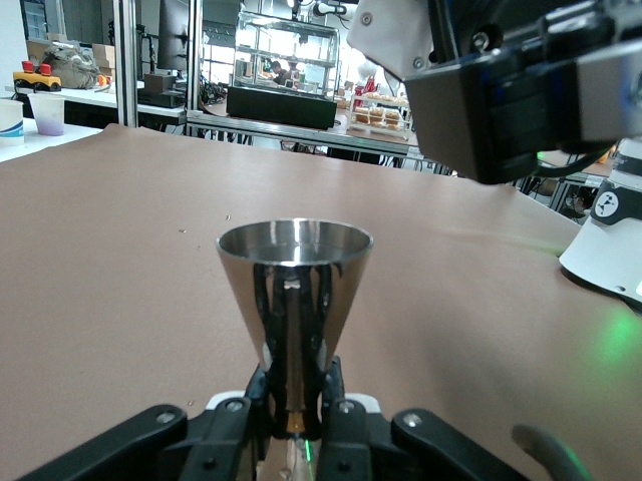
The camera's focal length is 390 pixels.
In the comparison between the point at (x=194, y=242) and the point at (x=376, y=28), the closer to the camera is the point at (x=376, y=28).
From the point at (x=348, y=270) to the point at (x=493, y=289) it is 0.47m.
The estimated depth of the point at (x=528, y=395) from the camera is 0.33m.
